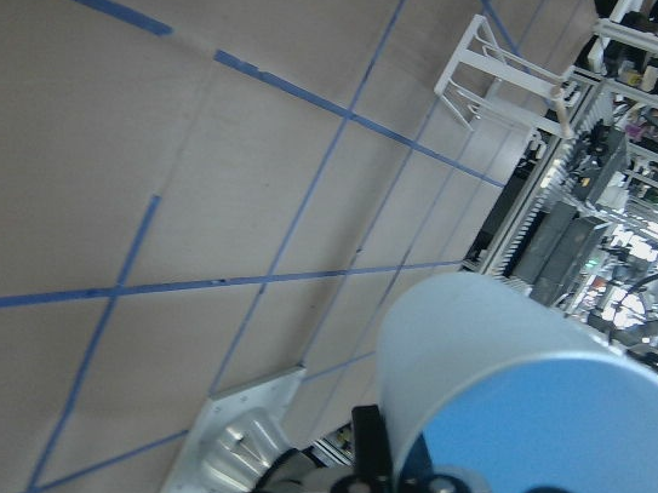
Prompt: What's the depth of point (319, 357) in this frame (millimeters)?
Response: It's about 1058 millimeters away.

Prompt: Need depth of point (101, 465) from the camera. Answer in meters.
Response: About 0.658 meters.

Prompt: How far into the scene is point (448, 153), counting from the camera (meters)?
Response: Close to 1.060 meters.

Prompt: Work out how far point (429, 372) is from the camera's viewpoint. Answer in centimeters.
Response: Point (429, 372) sits about 13.4 centimeters away.

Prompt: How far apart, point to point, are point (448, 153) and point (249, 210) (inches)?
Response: Roughly 21.5 inches.

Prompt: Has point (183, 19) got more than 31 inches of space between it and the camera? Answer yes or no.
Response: no

